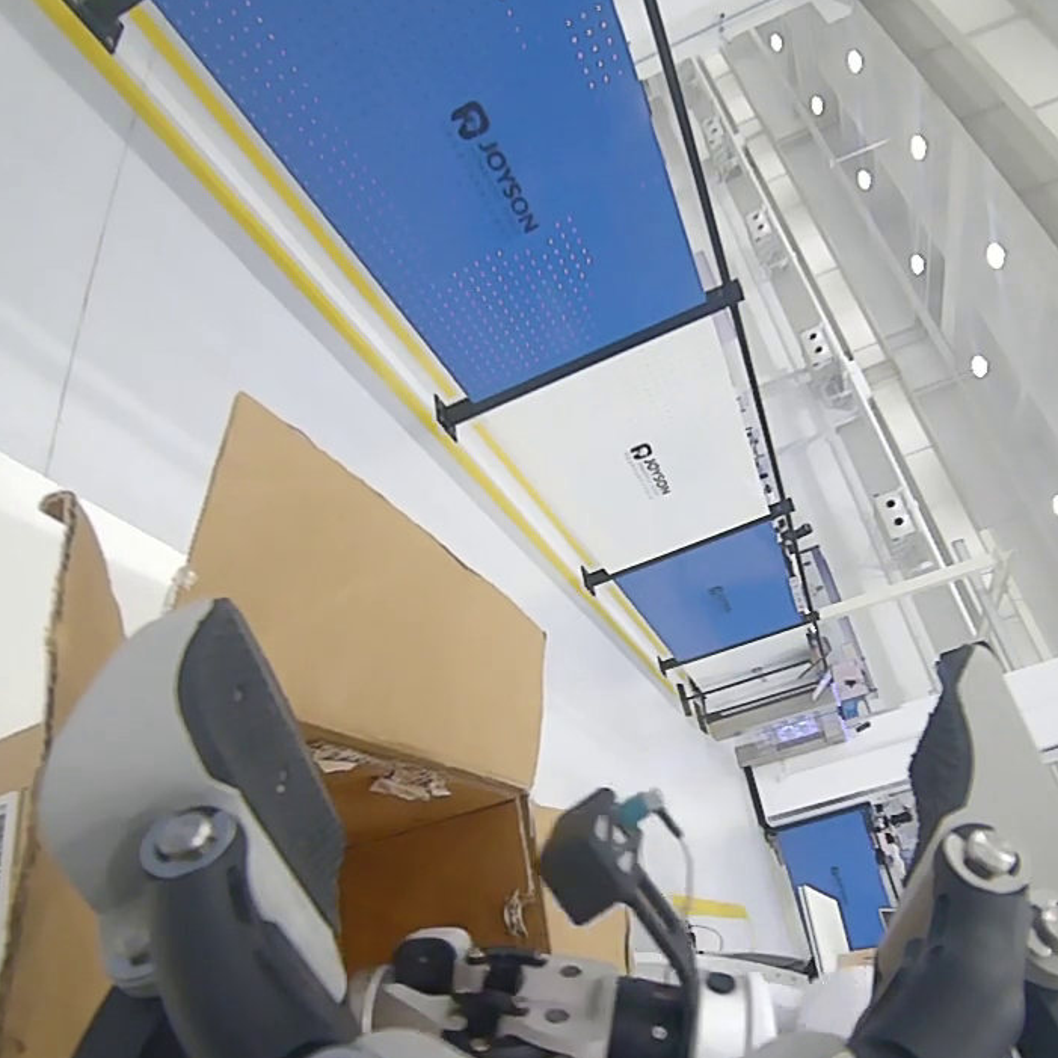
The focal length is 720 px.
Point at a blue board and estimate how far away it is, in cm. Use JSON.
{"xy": [417, 32], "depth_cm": 163.2}
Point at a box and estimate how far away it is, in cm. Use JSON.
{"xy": [411, 673], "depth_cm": 38.2}
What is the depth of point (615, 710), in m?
3.62
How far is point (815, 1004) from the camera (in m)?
0.36
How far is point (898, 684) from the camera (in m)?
7.17
